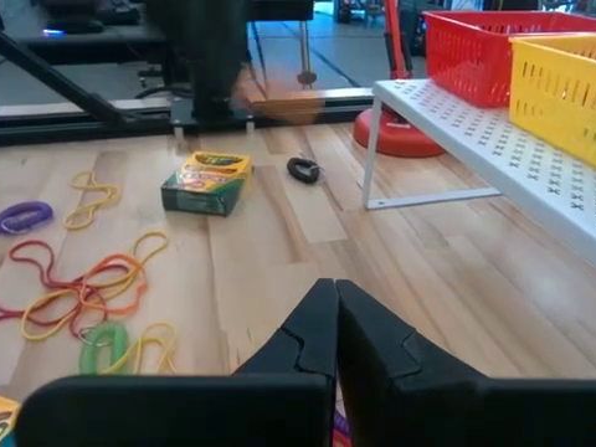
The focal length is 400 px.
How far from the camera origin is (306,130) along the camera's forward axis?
643 mm

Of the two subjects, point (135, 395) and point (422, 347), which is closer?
point (135, 395)

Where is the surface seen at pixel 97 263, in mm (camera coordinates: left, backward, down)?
(179, -360, 36)

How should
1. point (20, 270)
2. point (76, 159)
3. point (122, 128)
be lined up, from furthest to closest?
point (122, 128), point (76, 159), point (20, 270)

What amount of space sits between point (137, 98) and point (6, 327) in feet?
1.812

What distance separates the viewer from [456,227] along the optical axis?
42.7 centimetres

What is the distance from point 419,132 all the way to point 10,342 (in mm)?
524

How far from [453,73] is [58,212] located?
417 mm

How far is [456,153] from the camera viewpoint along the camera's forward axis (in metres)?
0.271

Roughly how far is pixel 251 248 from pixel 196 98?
0.330 m

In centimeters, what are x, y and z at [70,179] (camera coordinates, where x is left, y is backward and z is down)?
(28.1, -49.7, -5.4)

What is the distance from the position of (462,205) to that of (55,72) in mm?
557

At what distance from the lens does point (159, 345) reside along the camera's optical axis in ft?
0.959

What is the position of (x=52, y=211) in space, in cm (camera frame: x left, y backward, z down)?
(26.5, -43.4, -1.3)

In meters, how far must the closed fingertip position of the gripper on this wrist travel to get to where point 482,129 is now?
0.228

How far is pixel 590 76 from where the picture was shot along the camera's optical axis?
0.220 meters

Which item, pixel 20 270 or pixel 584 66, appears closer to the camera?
pixel 584 66

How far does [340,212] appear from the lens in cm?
44.5

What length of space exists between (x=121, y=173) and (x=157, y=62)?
0.549 meters

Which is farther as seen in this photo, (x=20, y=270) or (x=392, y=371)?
(x=20, y=270)

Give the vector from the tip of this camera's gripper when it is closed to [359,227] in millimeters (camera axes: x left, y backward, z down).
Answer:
(-53, -314, -15)

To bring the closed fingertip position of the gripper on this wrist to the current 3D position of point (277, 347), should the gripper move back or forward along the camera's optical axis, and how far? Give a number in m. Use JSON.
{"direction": "back", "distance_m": 0.041}

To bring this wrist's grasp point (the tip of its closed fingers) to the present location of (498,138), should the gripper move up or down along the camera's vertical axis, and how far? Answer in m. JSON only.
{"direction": "up", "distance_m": 0.077}

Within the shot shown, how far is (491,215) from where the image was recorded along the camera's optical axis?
44.8cm

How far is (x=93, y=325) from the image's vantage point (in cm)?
30.6

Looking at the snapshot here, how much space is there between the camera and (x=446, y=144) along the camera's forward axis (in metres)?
0.281

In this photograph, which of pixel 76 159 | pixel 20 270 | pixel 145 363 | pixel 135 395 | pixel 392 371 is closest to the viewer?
pixel 135 395
